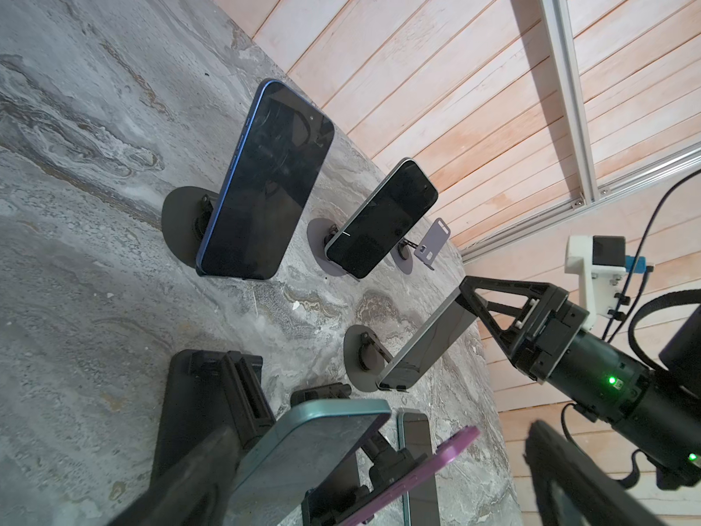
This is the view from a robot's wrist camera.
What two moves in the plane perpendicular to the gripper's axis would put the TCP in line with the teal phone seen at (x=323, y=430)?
left by 0.027 m, then down by 0.035 m
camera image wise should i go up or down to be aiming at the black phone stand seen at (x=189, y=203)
up
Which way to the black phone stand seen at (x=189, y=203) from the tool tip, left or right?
left
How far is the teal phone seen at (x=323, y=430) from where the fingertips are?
0.052 m
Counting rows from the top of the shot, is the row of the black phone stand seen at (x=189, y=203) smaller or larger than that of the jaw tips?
smaller
